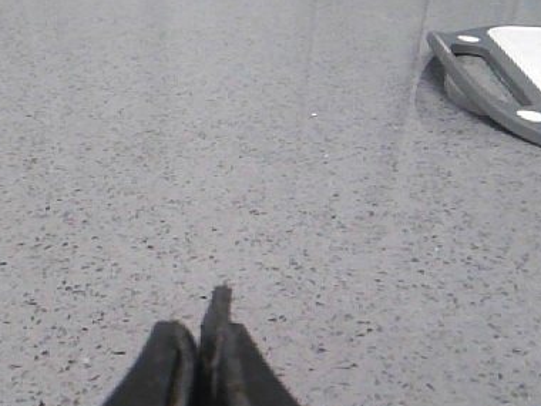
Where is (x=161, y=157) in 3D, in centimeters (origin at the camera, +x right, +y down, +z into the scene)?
(-5.3, -2.2, 33.8)

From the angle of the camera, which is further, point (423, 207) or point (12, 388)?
point (423, 207)

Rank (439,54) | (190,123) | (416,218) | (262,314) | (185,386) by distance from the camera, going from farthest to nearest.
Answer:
(439,54) > (190,123) > (416,218) > (262,314) > (185,386)

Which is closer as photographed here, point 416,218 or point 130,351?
point 130,351

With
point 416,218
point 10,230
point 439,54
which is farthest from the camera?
point 439,54

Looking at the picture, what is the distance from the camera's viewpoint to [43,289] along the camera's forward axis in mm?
238

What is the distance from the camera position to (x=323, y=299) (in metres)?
0.245

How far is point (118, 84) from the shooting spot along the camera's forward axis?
0.426 metres

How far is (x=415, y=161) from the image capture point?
1.149 feet

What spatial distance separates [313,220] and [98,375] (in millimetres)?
122

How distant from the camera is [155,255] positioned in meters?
0.262

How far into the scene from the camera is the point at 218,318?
4.73 inches

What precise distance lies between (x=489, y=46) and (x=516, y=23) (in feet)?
0.368

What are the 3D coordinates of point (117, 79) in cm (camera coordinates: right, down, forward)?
(-9.7, -7.9, 43.7)

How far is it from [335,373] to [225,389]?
0.122 metres

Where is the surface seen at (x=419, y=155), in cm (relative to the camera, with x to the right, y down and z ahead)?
(7.4, -2.3, 35.7)

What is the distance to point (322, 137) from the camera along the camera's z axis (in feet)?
1.222

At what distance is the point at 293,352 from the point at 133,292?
0.061 metres

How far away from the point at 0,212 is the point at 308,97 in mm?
206

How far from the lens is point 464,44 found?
51.1 centimetres

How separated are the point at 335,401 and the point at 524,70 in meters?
0.332

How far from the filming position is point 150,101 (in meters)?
0.405
